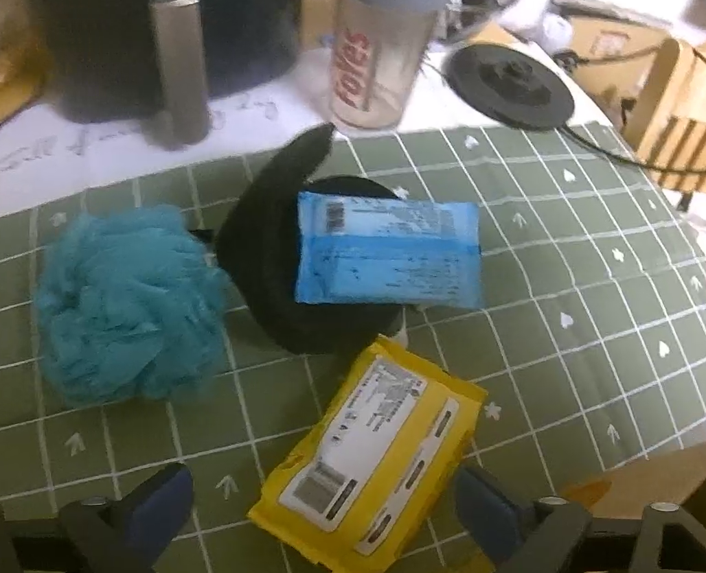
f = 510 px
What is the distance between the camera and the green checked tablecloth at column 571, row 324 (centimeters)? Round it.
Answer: About 39 cm
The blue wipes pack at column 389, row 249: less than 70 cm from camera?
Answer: Yep
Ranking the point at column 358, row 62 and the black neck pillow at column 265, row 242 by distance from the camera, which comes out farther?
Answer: The point at column 358, row 62
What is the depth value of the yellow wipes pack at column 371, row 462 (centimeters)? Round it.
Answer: About 28 cm
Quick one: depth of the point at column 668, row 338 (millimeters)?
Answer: About 403 mm
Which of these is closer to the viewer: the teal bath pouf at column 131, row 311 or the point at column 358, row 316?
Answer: The teal bath pouf at column 131, row 311
